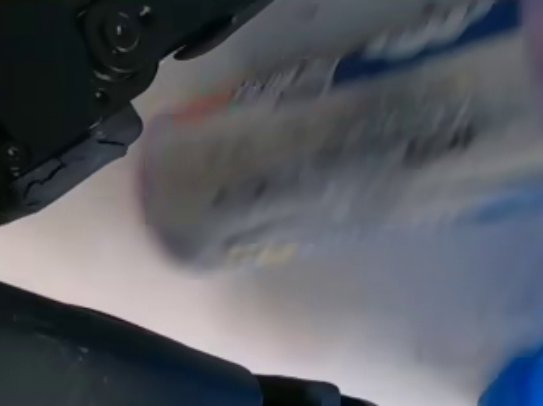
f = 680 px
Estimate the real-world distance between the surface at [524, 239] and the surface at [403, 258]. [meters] approx. 0.038 m
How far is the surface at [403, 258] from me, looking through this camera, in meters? approx. 0.229 m
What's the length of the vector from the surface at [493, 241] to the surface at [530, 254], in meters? approx. 0.013 m
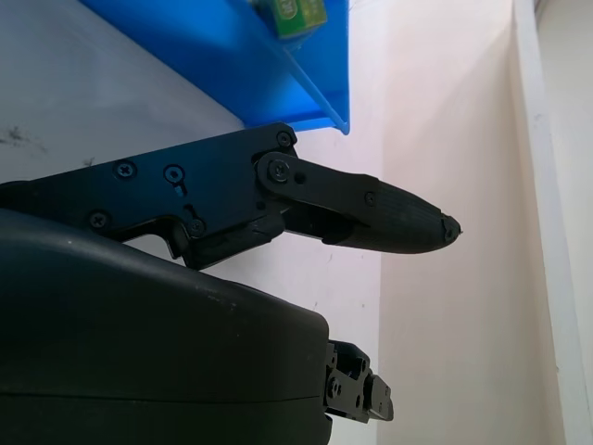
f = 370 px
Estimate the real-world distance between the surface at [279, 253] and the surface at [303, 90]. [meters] approx. 0.170 m
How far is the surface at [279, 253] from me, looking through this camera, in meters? approx. 0.358 m
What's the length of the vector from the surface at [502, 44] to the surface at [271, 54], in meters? approx. 0.636 m
